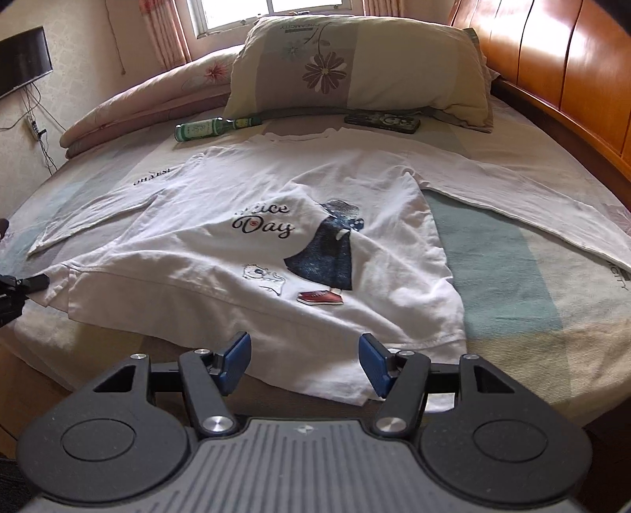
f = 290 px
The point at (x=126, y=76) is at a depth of 194.3 centimeters.
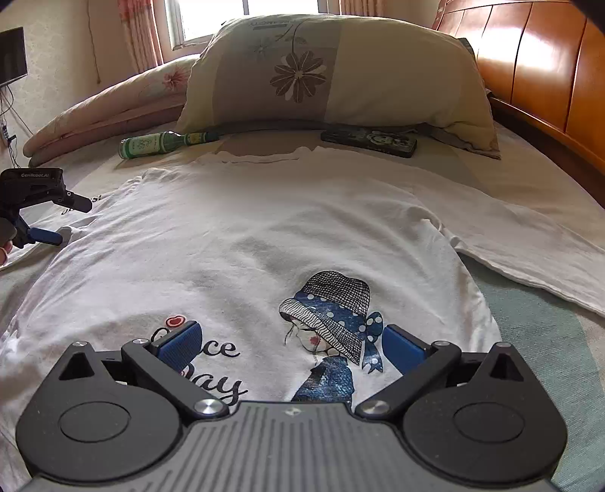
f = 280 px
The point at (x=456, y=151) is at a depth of 40.4 centimeters.
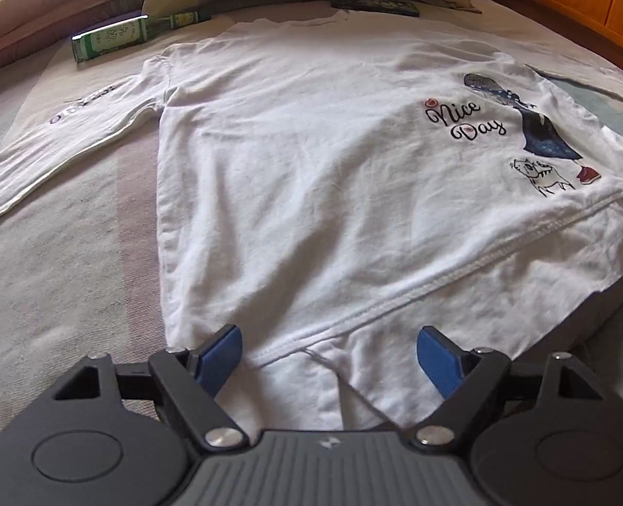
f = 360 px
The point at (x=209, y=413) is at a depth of 7.1 centimeters.
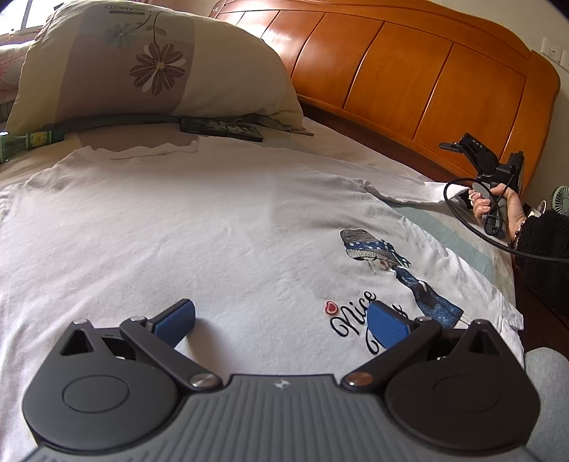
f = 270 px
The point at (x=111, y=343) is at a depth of 8.1 centimeters.
